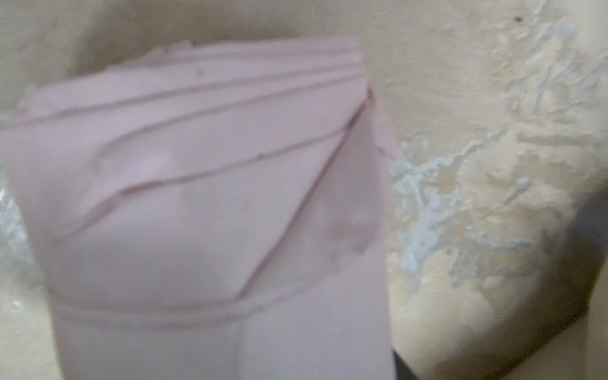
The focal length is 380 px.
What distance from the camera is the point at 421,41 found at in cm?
9.4

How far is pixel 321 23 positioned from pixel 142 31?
0.040 meters

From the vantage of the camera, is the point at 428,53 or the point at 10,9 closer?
the point at 10,9

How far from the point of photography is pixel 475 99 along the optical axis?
0.104m

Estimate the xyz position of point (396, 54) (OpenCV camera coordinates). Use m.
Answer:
(0.022, -0.031, 0.093)

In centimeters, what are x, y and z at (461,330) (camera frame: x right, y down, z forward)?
(4.8, 4.1, 13.5)

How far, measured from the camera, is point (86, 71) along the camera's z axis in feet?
0.241

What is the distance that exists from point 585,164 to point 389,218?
61mm

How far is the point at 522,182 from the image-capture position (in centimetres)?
11.9

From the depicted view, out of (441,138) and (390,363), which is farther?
(441,138)

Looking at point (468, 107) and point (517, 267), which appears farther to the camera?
point (517, 267)

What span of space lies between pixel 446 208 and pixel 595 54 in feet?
0.177

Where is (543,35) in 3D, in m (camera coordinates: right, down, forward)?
(0.060, -0.038, 0.103)

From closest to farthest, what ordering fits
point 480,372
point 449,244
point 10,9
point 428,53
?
point 10,9
point 428,53
point 449,244
point 480,372

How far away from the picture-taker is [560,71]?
0.109 meters

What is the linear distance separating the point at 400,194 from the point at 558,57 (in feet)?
0.172

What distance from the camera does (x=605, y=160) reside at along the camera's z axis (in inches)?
4.92

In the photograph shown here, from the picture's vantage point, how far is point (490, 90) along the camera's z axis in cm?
10.5

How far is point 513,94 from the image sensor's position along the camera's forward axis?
0.352ft

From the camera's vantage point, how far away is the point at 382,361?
0.074 m

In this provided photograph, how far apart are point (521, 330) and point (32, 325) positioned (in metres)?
0.149

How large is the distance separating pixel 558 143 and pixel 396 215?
0.050m

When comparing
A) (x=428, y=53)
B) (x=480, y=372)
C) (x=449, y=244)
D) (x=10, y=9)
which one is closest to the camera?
(x=10, y=9)
